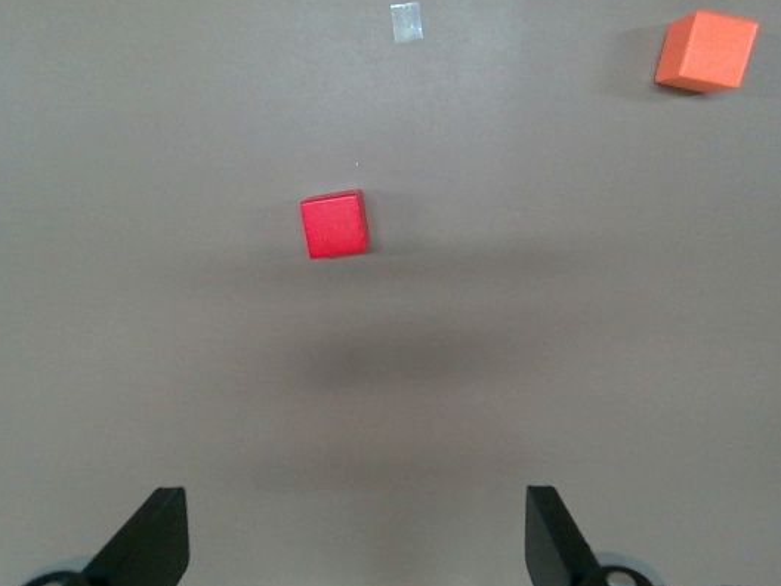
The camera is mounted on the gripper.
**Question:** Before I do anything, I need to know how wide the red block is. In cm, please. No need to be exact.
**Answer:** 5 cm.

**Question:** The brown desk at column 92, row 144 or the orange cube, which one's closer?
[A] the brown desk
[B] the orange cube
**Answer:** B

